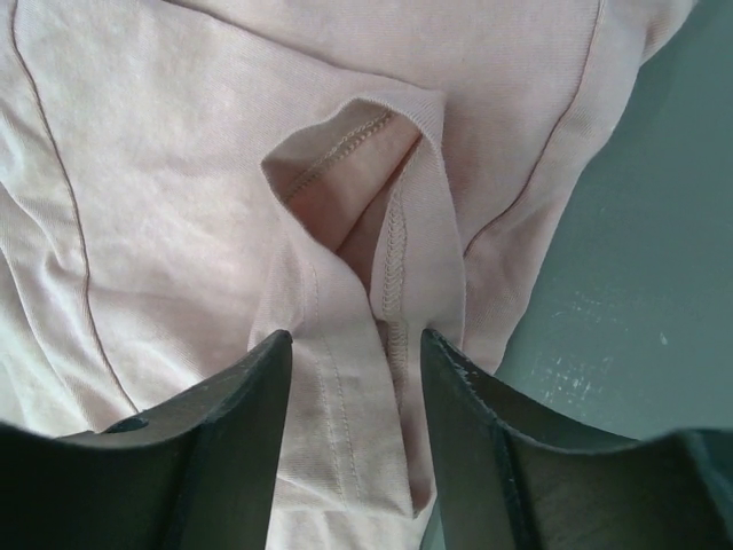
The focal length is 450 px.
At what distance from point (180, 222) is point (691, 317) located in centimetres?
17.6

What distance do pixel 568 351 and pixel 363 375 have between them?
0.069 metres

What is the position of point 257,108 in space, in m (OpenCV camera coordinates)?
(-0.037, -0.057, 0.150)

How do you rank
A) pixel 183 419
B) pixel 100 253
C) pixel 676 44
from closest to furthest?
pixel 183 419 < pixel 676 44 < pixel 100 253

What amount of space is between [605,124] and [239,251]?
123 mm

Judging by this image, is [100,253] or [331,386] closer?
[331,386]

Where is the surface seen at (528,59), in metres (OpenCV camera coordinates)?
(0.044, -0.060, 0.122)

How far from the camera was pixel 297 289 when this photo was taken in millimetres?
146

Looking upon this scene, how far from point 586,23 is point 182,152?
0.441ft

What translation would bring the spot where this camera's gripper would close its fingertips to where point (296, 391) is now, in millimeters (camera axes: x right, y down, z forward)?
(-20, 18, 2)

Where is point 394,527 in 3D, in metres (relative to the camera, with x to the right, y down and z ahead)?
(0.011, 0.096, 0.173)

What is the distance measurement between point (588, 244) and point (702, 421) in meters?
0.068

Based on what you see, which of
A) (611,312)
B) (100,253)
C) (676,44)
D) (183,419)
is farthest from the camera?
(100,253)

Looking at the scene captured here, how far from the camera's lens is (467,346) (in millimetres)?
152

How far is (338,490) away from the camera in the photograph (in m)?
0.154

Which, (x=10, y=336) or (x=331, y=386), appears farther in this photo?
(x=10, y=336)

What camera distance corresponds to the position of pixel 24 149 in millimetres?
173

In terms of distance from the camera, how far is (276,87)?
0.481ft

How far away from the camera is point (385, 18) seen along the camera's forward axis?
0.437 ft

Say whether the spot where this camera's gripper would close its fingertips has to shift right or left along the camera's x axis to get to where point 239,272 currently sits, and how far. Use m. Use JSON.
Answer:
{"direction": "left", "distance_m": 0.043}

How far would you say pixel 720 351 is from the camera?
136mm

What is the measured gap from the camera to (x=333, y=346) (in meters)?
0.142

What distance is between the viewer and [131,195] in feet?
0.557

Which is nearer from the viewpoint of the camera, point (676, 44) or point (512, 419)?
point (512, 419)

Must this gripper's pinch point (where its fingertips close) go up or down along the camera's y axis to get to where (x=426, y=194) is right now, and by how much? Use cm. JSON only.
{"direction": "up", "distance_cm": 4.4}

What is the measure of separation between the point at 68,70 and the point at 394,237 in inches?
5.42

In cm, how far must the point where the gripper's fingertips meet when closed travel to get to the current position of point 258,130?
7.8
